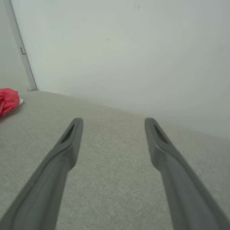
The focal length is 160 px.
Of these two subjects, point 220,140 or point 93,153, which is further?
point 220,140

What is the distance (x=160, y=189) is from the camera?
0.216 meters

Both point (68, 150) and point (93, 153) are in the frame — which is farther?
point (93, 153)

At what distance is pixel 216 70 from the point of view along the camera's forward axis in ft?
1.356

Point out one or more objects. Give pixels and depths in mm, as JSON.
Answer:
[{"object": "pale walls", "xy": [164, 47], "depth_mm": 458}]

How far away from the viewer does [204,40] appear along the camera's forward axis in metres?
0.399

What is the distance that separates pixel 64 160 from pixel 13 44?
93.6 centimetres

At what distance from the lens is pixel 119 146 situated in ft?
0.961

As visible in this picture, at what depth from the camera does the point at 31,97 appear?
20.40 inches

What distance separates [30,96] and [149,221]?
518mm

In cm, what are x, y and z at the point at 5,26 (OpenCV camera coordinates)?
(-52.8, -42.7, 71.7)

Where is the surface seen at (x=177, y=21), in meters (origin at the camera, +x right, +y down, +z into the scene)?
(0.166, -0.250, 0.413)

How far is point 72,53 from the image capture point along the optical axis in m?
0.657

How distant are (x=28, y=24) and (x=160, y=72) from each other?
680mm

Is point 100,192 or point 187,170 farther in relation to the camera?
point 100,192

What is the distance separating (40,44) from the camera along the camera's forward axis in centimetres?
74.5

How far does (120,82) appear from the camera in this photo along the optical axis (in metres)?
0.591

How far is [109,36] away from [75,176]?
47.3cm
